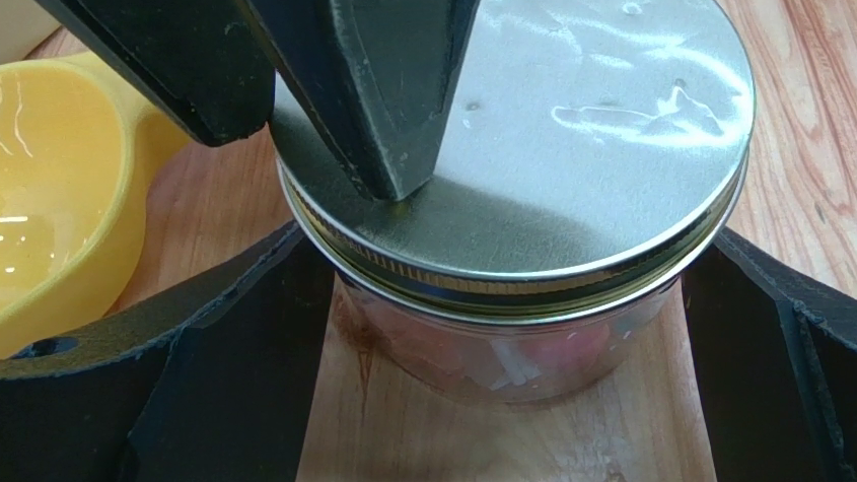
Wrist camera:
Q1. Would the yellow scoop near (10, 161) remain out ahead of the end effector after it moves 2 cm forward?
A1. Nope.

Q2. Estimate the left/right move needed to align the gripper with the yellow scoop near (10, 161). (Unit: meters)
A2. Left by 0.111 m.

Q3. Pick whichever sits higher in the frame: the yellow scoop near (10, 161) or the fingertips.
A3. The yellow scoop near (10, 161).

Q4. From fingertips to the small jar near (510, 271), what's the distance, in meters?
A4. 0.061 m.

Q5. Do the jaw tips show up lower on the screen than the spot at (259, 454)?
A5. Nope.

